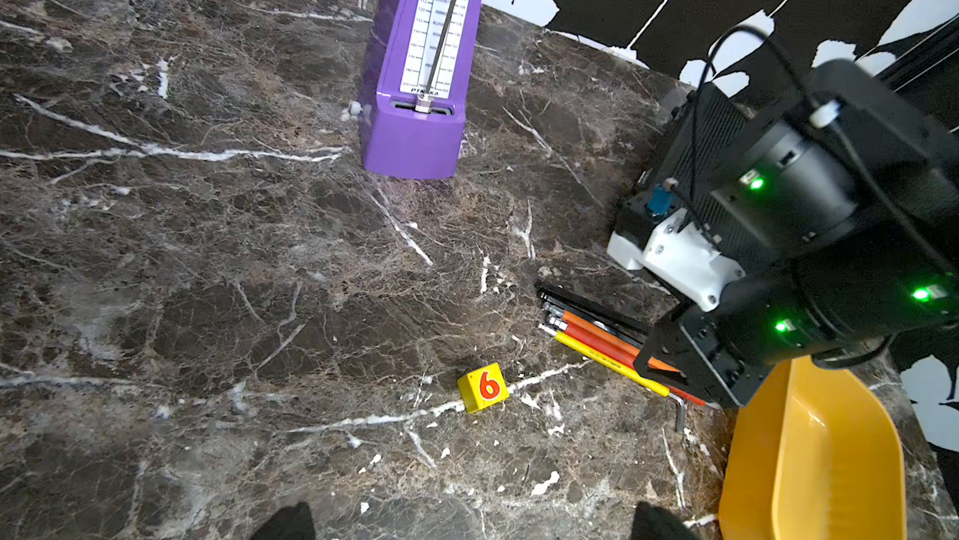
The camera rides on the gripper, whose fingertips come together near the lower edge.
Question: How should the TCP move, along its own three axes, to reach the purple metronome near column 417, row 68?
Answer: 4.8 cm to the left, then 11.3 cm up, then 28.1 cm forward.

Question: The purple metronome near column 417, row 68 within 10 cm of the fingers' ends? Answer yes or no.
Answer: No.

